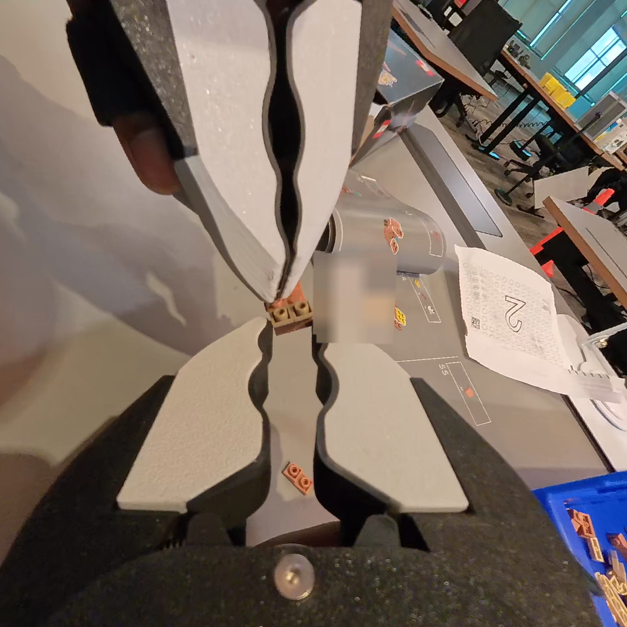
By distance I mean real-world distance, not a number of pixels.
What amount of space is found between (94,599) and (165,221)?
21.8cm

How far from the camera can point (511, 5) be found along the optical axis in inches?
220.45

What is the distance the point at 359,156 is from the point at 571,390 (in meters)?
0.332

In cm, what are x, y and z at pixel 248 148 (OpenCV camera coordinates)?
(-1.9, -4.6, 10.0)

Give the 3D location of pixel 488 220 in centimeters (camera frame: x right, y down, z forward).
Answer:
(26.6, -13.8, 55.4)

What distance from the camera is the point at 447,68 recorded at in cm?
211.2

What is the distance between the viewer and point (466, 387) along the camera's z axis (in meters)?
0.289

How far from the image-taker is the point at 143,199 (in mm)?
224

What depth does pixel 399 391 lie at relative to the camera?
9.0 centimetres

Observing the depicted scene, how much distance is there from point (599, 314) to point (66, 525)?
1930 millimetres

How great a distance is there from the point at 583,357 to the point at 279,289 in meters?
0.481

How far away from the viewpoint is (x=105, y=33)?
3.50 inches

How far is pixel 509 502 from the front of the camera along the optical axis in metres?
0.064

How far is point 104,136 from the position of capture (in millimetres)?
237

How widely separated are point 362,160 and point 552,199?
1496 mm

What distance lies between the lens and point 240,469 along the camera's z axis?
65mm

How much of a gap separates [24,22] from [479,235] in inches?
20.42

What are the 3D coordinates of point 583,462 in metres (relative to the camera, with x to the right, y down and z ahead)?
(0.251, 0.142, 0.321)
